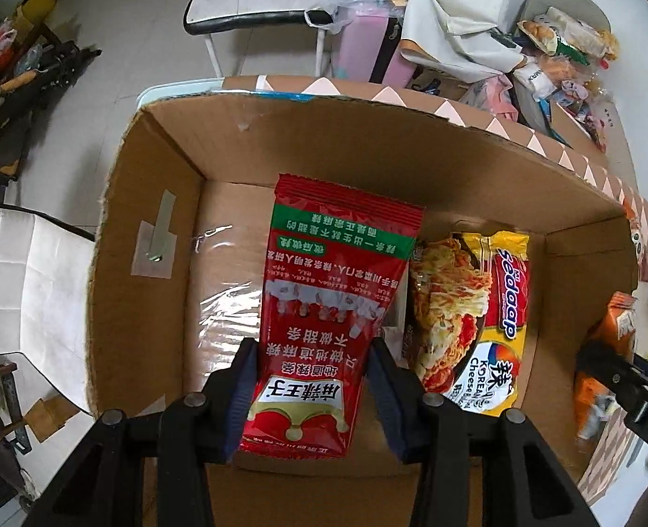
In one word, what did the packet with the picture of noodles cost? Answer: Unknown
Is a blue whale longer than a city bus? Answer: Yes, an adult blue whale is usually longer than a city bus.
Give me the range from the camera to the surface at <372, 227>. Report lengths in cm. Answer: ~10.1 cm
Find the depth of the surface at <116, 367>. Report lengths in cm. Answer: ~11.1 cm
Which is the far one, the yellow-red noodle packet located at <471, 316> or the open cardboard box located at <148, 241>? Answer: the yellow-red noodle packet
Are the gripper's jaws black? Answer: Yes, the gripper's jaws are black.
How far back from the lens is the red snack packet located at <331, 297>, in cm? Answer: ~10.5 cm
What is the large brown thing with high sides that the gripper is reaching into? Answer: It is an open cardboard box.
